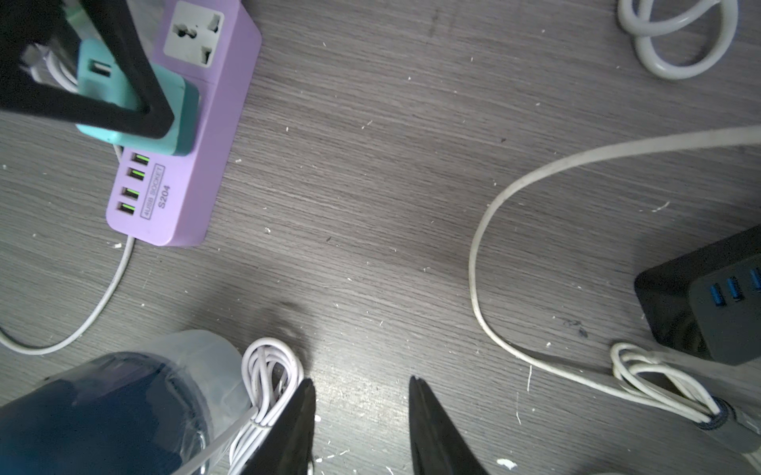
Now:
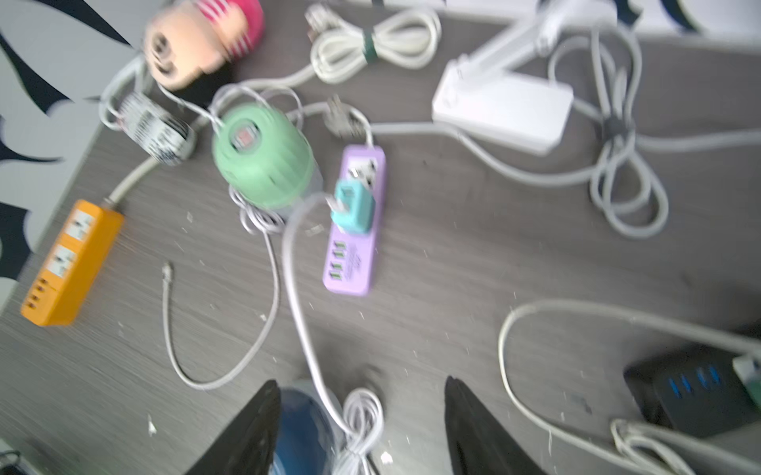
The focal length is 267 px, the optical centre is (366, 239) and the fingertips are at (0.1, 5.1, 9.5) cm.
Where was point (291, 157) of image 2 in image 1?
out of view
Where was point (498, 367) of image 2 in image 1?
[467, 289]
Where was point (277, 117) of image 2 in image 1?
out of view
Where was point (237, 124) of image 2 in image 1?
out of view
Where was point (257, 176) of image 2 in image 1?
out of view
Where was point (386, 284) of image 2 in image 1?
[304, 181]
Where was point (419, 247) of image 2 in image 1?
[355, 118]
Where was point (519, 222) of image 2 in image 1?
[507, 67]
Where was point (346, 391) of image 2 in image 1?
[249, 341]
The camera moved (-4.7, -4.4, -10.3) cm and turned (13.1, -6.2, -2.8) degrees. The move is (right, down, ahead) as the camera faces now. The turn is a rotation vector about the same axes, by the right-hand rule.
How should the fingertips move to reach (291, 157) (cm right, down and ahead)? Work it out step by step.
In image 1: out of view, so can't triangulate
Estimated depth ≈ 24.5 cm
Right of the camera ≈ -6.9 cm
Down from the camera ≈ -7.1 cm
Offset = (right, down, depth) − fingertips = (-6.9, -7.1, 24.5) − (0.1, 5.1, 9.5) = (-7.0, -12.2, 15.0) cm
Between the fingers? no
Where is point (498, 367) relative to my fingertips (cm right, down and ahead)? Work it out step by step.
In image 1: (467, 289)
Lens distortion: small
Without the rotation = (467, 289) rotated by (-13.1, 6.2, 2.8) degrees = (507, 367)
Shift in x = 507 − 498 = 9 px, too small to triangulate
Estimated depth ≈ 26.6 cm
Right of the camera ≈ 13.2 cm
Down from the camera ≈ 11.9 cm
Offset = (right, down, depth) − fingertips = (13.2, 11.9, 26.6) − (0.1, 5.1, 9.5) = (13.1, 6.8, 17.1) cm
Between the fingers? no
